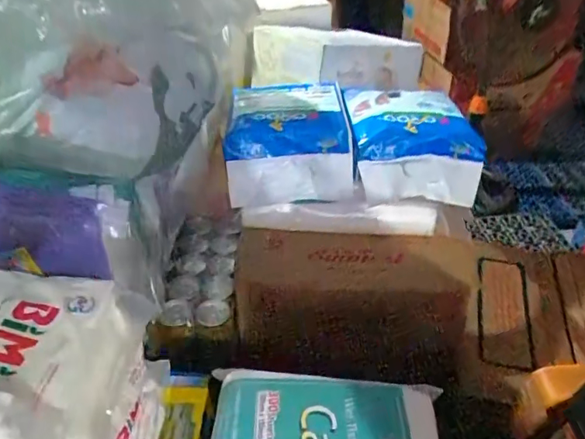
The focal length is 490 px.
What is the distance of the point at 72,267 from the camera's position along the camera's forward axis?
2.147 feet

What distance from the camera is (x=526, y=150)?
1696mm

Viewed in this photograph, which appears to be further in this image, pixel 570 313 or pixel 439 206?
pixel 570 313

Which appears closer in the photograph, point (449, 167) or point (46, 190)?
point (46, 190)

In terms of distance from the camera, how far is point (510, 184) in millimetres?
1636

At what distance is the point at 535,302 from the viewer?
911 mm

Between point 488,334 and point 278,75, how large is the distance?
808 millimetres

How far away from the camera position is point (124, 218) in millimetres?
595

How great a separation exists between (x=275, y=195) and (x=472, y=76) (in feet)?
3.873

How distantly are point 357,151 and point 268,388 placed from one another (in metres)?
0.344

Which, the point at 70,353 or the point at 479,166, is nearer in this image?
the point at 70,353

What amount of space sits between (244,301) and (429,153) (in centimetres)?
34.1

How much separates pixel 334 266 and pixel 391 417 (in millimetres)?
321

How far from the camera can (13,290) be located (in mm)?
479

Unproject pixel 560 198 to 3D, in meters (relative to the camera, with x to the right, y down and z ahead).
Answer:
(0.973, -0.077, 1.782)

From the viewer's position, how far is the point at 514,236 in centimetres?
159.7

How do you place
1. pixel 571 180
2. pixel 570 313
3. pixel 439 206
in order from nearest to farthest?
pixel 439 206 → pixel 570 313 → pixel 571 180

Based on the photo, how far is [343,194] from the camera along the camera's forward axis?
28.07 inches

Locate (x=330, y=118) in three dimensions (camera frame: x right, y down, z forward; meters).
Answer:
(0.055, -0.145, 0.704)

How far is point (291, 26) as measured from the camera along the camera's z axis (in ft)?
3.601

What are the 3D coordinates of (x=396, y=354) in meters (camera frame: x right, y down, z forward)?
(0.179, 0.232, 0.841)

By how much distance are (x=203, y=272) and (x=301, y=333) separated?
0.183m

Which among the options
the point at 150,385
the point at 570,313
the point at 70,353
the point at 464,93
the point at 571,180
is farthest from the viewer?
the point at 571,180
